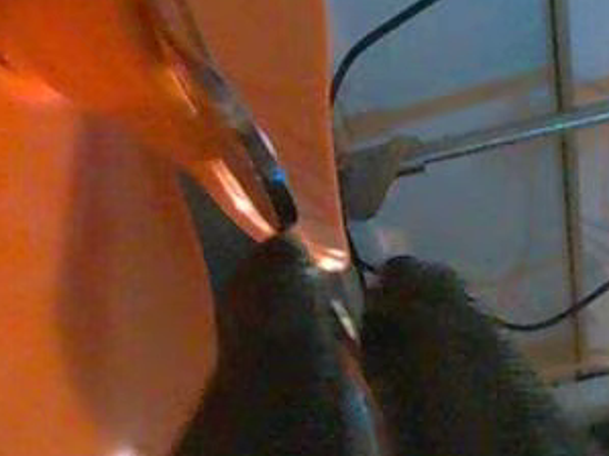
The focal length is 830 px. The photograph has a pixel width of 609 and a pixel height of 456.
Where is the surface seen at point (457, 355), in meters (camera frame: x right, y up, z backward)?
(0.013, -0.011, -0.073)

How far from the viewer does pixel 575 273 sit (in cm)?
73.6

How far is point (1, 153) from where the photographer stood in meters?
0.170

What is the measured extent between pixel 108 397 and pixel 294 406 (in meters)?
0.124

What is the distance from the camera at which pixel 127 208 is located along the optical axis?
8.52 inches

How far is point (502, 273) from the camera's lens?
0.742 metres

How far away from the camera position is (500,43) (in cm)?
55.7

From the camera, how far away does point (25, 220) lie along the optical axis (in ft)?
0.574

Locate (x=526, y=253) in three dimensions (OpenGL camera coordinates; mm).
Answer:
(192, -23, -722)

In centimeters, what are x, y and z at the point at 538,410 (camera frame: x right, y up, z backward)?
(1.9, -1.5, -6.8)

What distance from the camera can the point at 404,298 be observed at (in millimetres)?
83

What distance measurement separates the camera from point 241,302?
8.8 centimetres

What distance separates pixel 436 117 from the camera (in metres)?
0.602
